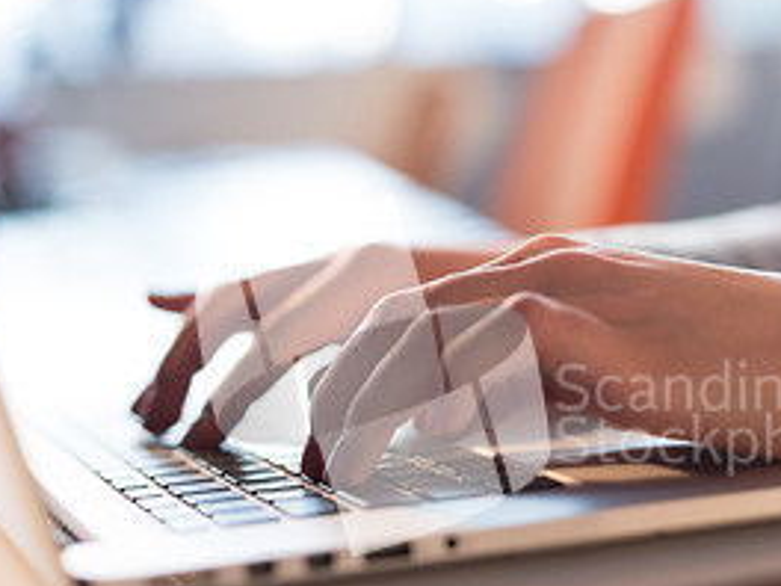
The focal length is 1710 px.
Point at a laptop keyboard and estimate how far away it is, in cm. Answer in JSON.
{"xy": [270, 483], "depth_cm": 44.0}
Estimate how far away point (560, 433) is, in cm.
47.4
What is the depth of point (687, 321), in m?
0.442
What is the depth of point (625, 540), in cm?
41.5
